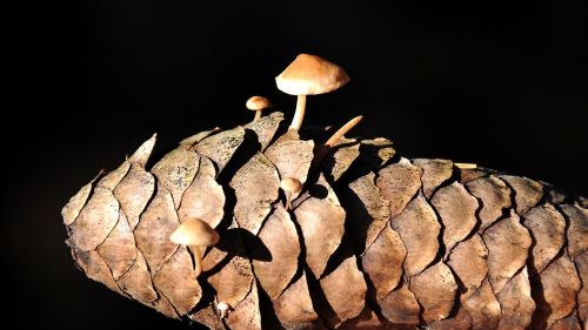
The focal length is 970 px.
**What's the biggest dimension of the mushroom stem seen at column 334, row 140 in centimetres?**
1.2 cm.

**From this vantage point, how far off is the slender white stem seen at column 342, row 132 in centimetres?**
16.4 cm.

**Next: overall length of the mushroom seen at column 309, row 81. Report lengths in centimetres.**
1.3 cm.

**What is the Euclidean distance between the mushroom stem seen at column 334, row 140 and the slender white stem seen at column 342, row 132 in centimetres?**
0.2 cm.

